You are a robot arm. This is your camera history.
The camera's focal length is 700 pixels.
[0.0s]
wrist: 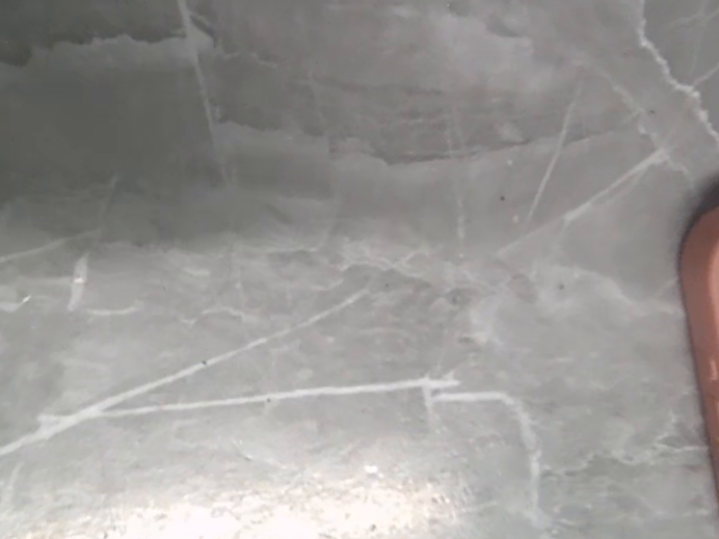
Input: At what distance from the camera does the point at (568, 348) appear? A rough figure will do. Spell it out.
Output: nineteen centimetres
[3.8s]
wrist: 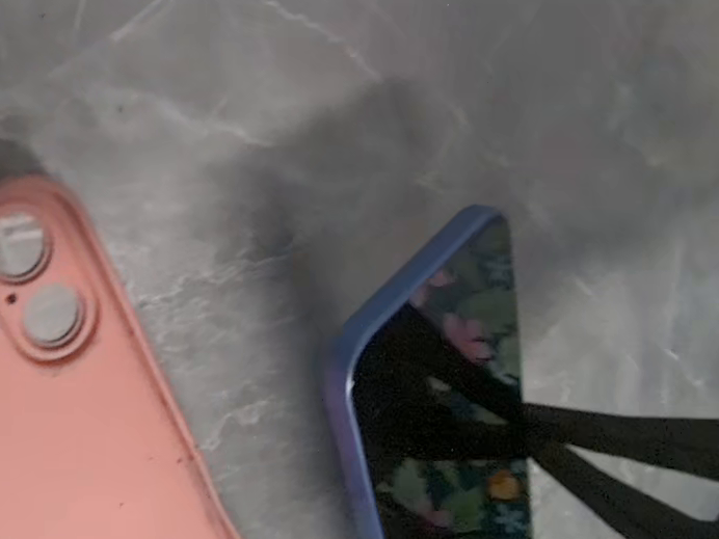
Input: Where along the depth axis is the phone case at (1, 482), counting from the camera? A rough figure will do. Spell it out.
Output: fifteen centimetres
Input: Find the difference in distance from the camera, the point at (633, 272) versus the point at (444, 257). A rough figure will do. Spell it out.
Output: eighteen centimetres
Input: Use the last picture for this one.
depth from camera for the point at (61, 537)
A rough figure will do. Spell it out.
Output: sixteen centimetres
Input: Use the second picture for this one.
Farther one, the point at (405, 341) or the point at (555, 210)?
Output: the point at (555, 210)
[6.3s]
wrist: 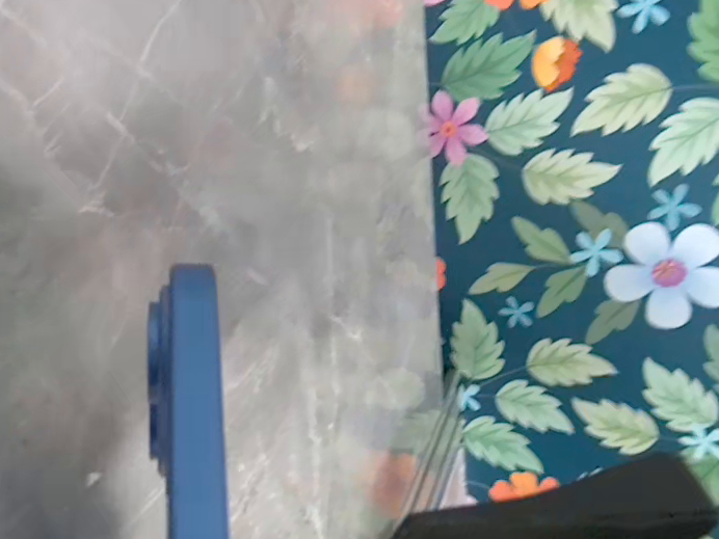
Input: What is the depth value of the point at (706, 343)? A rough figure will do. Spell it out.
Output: sixty-six centimetres
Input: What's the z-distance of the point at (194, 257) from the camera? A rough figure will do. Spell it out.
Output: twenty-five centimetres
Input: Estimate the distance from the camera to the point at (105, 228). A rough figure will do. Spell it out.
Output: twenty centimetres
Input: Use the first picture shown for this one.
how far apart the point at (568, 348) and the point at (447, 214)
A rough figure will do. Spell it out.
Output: five centimetres
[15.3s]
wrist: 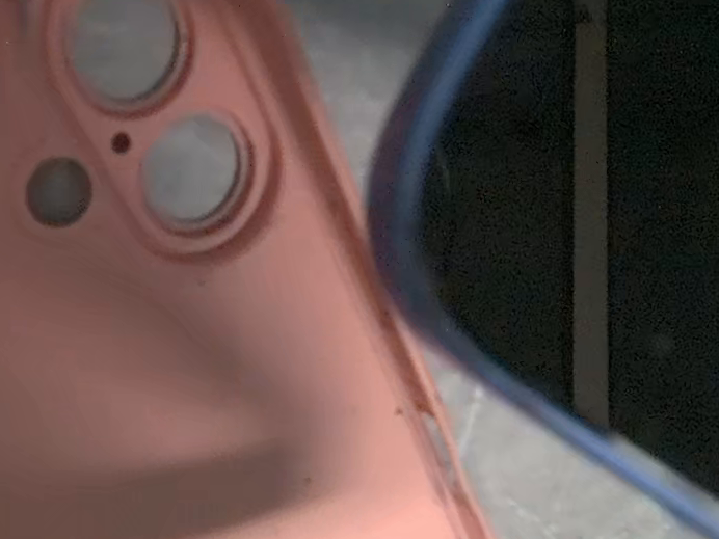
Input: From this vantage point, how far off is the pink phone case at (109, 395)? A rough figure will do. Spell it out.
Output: nine centimetres
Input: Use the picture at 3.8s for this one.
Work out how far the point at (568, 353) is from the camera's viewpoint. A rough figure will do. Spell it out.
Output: thirty-three centimetres
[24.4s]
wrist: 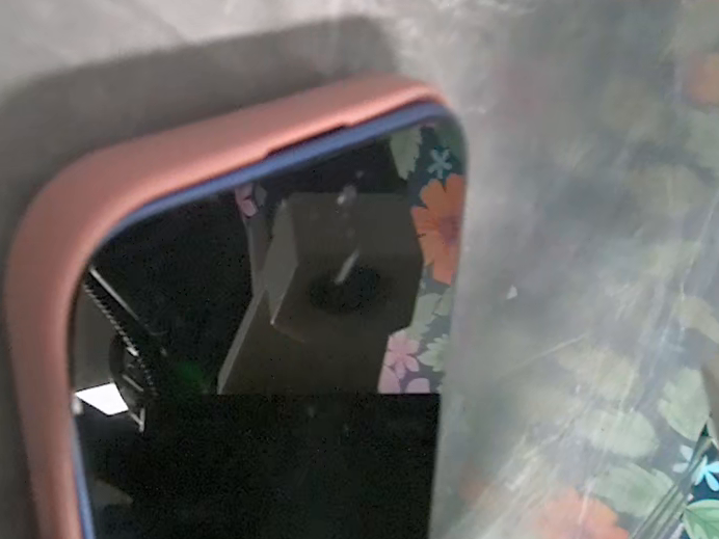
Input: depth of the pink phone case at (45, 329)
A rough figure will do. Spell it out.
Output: six centimetres
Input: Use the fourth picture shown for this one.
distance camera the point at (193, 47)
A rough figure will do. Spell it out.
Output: eight centimetres
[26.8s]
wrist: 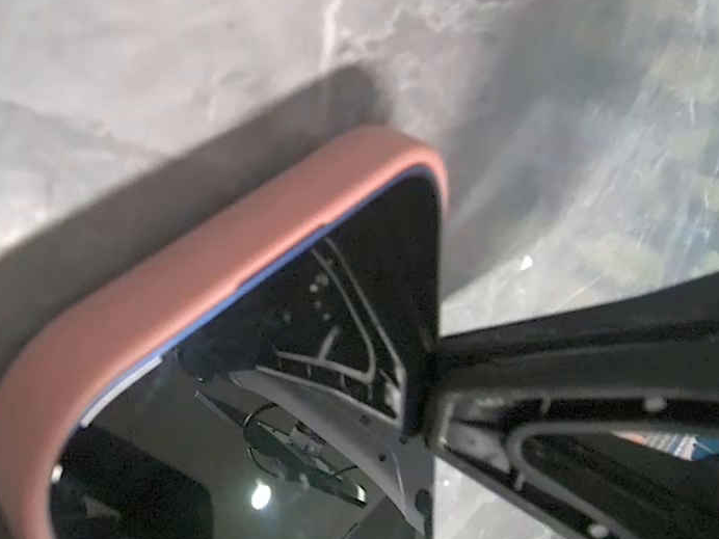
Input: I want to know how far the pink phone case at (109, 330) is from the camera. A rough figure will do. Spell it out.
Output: seven centimetres
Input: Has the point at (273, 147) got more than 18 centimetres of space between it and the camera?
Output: no
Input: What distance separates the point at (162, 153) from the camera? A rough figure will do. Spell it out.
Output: eight centimetres
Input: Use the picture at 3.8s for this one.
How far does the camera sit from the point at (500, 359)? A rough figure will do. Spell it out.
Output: twenty-one centimetres
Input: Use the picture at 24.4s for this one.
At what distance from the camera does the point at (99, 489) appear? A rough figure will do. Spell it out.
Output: seven centimetres
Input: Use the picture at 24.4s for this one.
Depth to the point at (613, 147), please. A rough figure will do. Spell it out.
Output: twenty-two centimetres
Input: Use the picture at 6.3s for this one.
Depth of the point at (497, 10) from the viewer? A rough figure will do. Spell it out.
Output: sixty-two centimetres
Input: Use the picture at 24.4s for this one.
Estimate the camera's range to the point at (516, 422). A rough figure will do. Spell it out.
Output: twenty-three centimetres
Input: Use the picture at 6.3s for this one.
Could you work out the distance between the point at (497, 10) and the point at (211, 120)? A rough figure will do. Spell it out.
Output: forty-two centimetres
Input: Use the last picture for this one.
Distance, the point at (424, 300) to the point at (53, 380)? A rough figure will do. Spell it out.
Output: six centimetres
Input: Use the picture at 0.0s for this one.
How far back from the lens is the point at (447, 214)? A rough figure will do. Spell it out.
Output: seventeen centimetres
